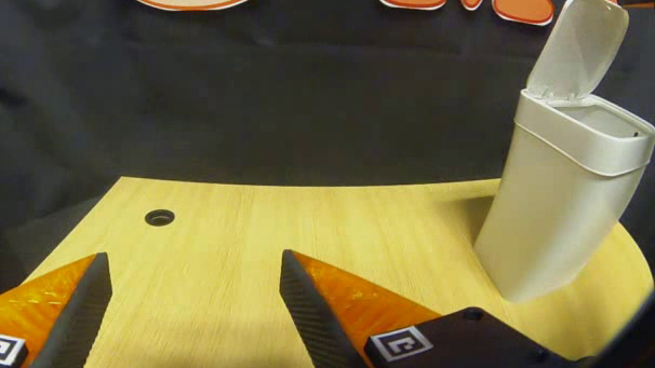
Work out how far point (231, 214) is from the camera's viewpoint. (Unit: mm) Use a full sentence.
Relative to the camera, point (231, 214) sits at a depth of 553mm.
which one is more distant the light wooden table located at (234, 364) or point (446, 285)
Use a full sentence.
Of the pair the light wooden table located at (234, 364) and point (446, 285), the one farther out is point (446, 285).
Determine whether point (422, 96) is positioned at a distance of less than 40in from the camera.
Yes
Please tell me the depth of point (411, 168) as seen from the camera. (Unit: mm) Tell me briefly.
From the viewpoint of this photo, point (411, 168) is 624mm away.
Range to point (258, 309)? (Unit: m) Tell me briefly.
The depth of point (258, 309) is 0.403m.
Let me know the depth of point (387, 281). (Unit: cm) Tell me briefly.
The z-distance from the camera to point (387, 281) is 46.6cm.
